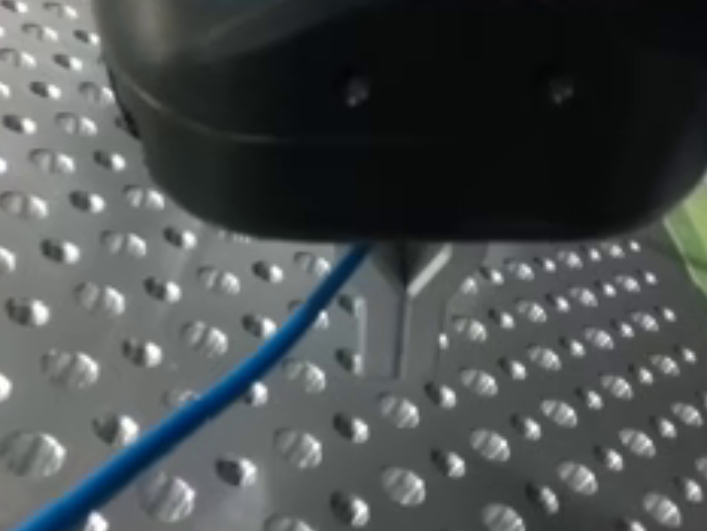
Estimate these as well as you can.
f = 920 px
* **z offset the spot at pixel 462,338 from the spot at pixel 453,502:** 1.9 in
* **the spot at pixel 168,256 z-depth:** 7.3 in
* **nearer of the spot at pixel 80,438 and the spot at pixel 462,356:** The spot at pixel 80,438
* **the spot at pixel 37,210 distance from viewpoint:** 7.1 in
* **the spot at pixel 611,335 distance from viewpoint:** 9.7 in
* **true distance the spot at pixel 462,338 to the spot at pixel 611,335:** 2.2 in
